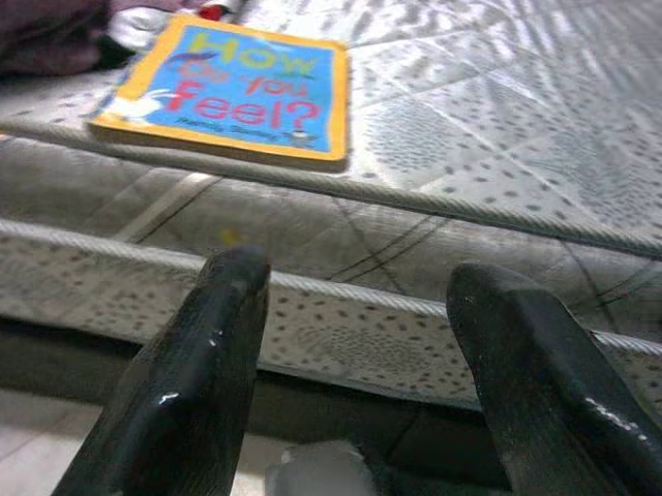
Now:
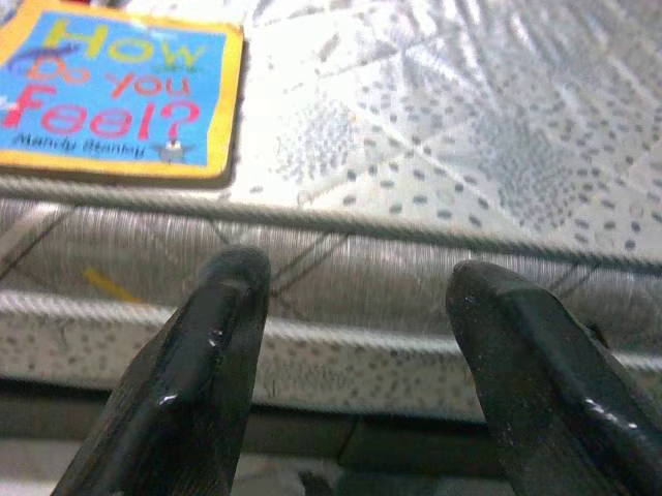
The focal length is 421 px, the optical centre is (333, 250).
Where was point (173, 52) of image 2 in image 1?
[291, 61]
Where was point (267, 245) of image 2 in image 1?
[381, 220]
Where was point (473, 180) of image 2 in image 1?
[556, 182]
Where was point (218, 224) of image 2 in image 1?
[340, 200]
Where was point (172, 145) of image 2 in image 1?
[299, 134]
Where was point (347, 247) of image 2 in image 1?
[448, 228]
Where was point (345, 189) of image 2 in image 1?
[445, 181]
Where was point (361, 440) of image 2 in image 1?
[419, 432]
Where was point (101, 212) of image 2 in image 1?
[243, 183]
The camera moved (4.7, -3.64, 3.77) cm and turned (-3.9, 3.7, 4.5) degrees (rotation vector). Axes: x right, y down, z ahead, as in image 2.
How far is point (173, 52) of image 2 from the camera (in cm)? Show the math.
Match in image 1: (291, 61)
Lens distortion: small
Corrected for the turn = (291, 61) rotated by (3.9, -3.7, -4.5) degrees = (245, 29)
Disparity in x = 245 - 173 = 72 px
Pixels from centre = 245 - 333 = -88 px
Depth = (focal length * move right - pixels from centre * move ahead) / disparity = (421 * 4.7 - (-88) * 3.77) / 72 = (1978.7 - (-331.76)) / 72 = 2310.46 / 72 = 32.1 cm
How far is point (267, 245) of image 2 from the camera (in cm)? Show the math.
Match in image 1: (381, 220)
Lens distortion: small
Corrected for the turn = (381, 220) rotated by (3.9, -3.7, -4.5) degrees = (350, 189)
Disparity in x = 350 - 267 = 83 px
Pixels from centre = 350 - 333 = 17 px
Depth = (focal length * move right - pixels from centre * move ahead) / disparity = (421 * 4.7 - 17 * 3.77) / 83 = (1978.7 - 64.09) / 83 = 1914.61 / 83 = 23.1 cm
